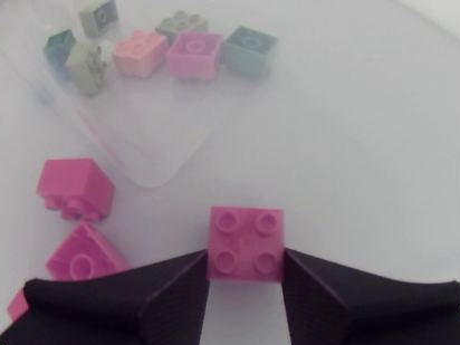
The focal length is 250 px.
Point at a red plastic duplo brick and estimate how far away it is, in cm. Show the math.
Location: (246, 237)
Edge pixels: (208, 243), (283, 245)
Apparent size = sqrt((283 - 208)^2 + (245 - 243)^2) = 75 px
Physical size: about 3.0 cm
Distance from the camera = focal length * physical size / apparent size = 250 * 3.0 / 75 = 10.0 cm
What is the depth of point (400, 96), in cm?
18.5
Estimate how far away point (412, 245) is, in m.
0.130
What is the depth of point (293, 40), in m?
0.199
